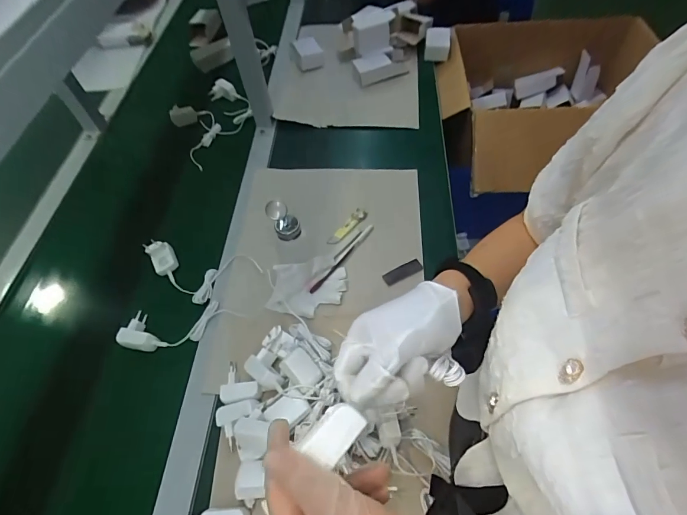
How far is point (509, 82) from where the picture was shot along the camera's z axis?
1321 millimetres

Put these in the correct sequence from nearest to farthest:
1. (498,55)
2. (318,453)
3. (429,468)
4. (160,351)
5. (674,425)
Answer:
(674,425), (318,453), (429,468), (160,351), (498,55)

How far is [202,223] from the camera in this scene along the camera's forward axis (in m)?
1.223

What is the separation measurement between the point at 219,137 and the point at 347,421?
2.799 feet

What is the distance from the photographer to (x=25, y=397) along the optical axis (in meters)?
0.543

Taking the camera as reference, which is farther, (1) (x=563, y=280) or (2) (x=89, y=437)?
(2) (x=89, y=437)

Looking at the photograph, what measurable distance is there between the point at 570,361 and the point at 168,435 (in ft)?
1.935

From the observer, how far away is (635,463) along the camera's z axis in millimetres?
192

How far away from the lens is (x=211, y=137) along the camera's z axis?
92.5 cm

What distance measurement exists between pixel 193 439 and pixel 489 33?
1.377m

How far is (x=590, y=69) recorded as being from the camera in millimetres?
1194

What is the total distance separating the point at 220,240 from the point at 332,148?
1.758ft

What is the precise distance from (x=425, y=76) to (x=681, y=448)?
108.5 centimetres

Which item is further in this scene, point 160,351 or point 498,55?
point 498,55

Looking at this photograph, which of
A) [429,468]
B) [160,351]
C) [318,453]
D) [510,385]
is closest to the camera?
[318,453]

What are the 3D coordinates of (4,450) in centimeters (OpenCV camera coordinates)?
(-46.1, 26.3, 51.9)

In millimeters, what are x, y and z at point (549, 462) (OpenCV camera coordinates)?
(129, 129, 239)

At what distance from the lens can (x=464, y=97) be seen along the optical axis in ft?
3.892

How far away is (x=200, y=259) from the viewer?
131.8 cm

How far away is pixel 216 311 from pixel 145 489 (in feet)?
0.903

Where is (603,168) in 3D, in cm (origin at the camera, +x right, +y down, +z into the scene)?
(18.7, -6.5, 27.5)

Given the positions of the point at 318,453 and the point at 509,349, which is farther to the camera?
the point at 509,349

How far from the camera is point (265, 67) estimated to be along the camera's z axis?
3.777ft
